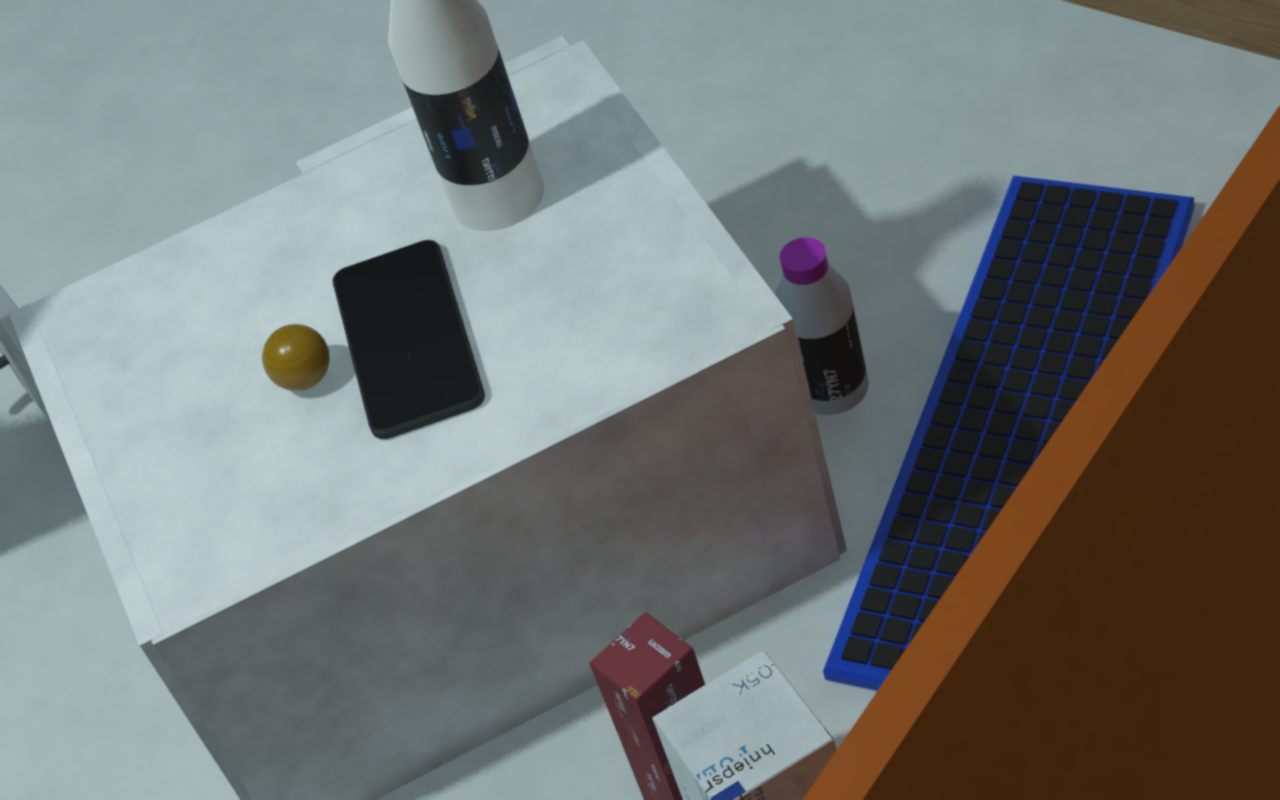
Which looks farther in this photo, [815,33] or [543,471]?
[815,33]

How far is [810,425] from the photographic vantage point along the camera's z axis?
4.631ft

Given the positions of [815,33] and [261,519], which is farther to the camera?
[815,33]

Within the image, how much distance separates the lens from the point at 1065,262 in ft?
5.275

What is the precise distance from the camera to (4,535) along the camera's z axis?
167.3cm

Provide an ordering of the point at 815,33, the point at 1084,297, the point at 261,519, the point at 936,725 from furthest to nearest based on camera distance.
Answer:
the point at 815,33 > the point at 1084,297 > the point at 261,519 > the point at 936,725

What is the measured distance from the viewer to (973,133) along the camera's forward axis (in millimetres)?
1731

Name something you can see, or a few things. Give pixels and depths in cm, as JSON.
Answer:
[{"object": "ball", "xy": [295, 357], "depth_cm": 135.7}]

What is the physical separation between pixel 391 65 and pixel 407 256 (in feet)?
1.738

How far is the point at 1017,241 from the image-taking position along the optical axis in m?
1.630

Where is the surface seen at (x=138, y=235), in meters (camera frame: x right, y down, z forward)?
(-0.397, -0.130, 1.851)

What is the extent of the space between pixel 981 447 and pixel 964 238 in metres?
0.206

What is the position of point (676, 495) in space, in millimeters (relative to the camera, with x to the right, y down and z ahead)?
(22, 57, 1395)

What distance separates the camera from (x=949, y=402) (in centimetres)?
155.1

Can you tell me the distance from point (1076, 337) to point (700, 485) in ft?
1.052

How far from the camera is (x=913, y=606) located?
1452 millimetres

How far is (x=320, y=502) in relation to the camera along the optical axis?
4.353 feet

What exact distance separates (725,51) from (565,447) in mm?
613
